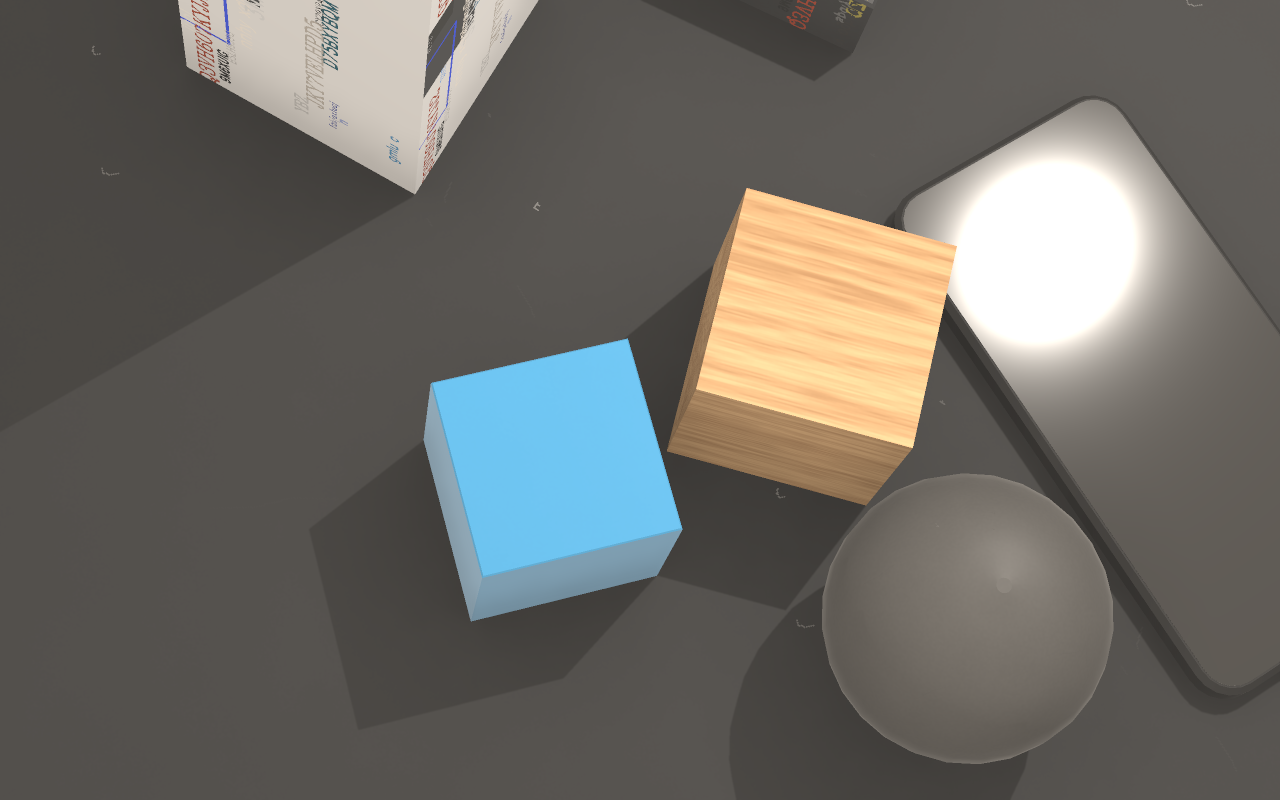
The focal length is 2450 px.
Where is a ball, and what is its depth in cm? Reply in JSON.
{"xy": [967, 618], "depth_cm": 53.2}
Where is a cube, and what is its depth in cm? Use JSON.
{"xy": [813, 348], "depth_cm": 56.1}
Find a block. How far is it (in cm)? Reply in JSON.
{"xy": [549, 478], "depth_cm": 54.9}
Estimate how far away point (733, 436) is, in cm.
58.0
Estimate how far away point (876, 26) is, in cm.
64.5
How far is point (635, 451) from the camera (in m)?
0.55
